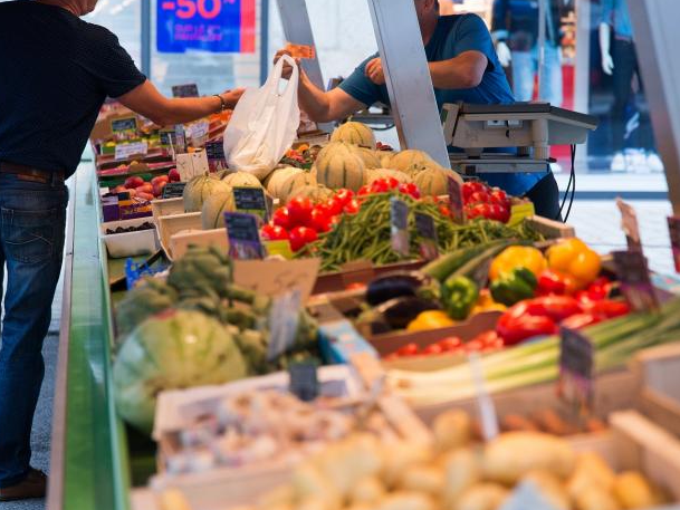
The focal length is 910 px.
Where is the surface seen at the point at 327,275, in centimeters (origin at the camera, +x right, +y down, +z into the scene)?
(-3, 5, 233)

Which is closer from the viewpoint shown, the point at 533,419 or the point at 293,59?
the point at 533,419

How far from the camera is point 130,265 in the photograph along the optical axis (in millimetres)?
2585

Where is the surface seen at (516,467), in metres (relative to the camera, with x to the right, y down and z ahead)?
(0.22, 0.27, 1.13)

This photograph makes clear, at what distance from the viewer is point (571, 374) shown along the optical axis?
138 cm

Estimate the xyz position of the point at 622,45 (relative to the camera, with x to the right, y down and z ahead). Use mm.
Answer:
(4065, -3021, 12999)

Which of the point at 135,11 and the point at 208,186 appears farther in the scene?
the point at 135,11

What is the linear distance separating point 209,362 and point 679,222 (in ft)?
3.45

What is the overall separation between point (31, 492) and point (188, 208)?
146 centimetres

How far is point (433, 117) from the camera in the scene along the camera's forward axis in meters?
4.00

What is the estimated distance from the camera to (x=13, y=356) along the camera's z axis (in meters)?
3.70

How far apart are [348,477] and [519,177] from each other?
391cm

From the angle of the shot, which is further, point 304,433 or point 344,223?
point 344,223

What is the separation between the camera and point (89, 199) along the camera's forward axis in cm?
588

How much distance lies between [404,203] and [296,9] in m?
3.66

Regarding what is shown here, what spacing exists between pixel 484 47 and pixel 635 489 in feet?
12.0

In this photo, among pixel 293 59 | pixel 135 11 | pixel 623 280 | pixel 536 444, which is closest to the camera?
pixel 536 444

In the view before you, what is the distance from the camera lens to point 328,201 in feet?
9.75

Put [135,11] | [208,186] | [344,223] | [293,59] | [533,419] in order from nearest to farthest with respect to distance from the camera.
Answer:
[533,419], [344,223], [208,186], [293,59], [135,11]

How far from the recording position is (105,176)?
5007 mm

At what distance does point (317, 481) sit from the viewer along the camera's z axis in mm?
1128

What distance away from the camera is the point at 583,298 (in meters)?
2.08

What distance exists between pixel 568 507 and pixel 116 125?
17.0ft
